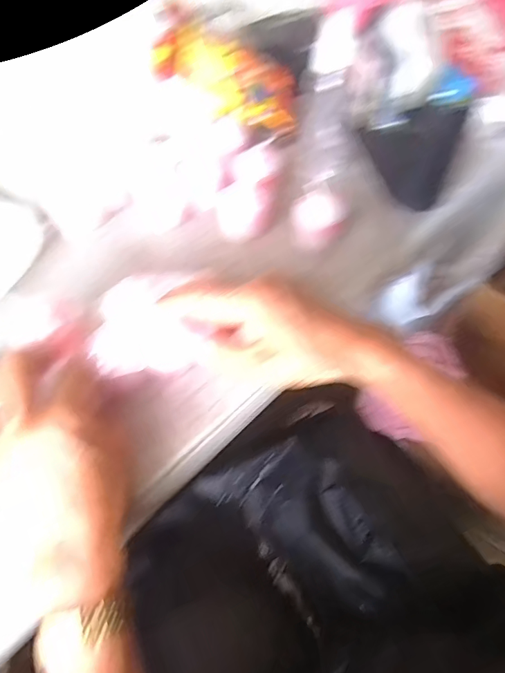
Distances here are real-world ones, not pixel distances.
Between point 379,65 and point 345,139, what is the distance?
0.226ft

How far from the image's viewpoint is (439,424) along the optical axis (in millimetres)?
286

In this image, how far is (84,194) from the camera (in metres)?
0.411

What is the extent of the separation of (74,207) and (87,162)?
6.0 centimetres

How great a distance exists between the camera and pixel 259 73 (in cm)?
45.3

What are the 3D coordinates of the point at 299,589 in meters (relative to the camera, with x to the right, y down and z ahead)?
(0.047, 0.254, 0.436)

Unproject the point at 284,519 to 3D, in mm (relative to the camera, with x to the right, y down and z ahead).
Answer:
(32, 183, 434)

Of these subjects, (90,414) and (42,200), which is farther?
(42,200)

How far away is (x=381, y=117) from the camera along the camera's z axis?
0.421 m

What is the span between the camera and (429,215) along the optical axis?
413 millimetres

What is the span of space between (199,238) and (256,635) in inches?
14.39

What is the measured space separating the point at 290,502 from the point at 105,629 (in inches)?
9.46

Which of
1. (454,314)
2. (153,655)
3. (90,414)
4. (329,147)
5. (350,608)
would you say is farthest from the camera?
(454,314)

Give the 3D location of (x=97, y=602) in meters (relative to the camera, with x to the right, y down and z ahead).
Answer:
(-0.081, 0.140, 0.227)

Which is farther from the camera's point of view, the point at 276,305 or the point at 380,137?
the point at 380,137

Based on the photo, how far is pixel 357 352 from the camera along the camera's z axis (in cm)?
26.1

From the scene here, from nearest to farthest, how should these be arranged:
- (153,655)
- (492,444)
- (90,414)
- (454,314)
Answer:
1. (90,414)
2. (492,444)
3. (153,655)
4. (454,314)

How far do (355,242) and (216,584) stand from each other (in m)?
0.344

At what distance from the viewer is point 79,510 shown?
0.776ft

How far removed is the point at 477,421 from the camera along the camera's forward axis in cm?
28.0

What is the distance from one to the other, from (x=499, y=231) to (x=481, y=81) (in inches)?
7.51

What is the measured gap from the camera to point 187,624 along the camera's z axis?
0.377 metres

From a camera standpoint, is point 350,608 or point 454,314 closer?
point 350,608
